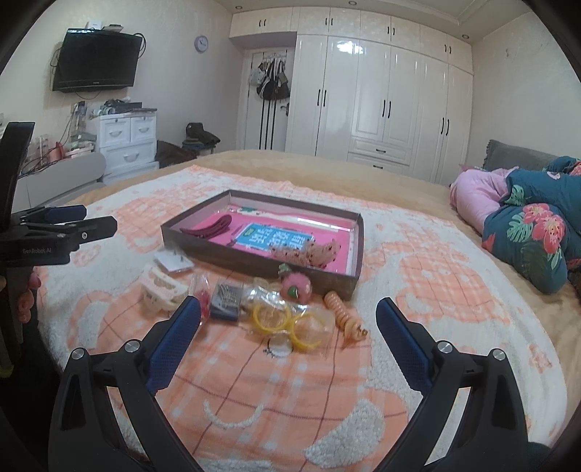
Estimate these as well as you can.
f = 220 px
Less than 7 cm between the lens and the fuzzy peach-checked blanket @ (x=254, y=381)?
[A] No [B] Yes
A
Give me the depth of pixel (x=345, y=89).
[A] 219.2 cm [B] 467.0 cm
A
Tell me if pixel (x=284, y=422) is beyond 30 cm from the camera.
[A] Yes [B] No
B
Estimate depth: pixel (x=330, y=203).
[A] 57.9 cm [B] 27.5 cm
A
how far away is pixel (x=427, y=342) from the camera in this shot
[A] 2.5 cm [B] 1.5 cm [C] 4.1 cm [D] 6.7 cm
D
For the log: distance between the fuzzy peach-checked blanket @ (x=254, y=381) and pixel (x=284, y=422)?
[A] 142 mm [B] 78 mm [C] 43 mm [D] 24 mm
C
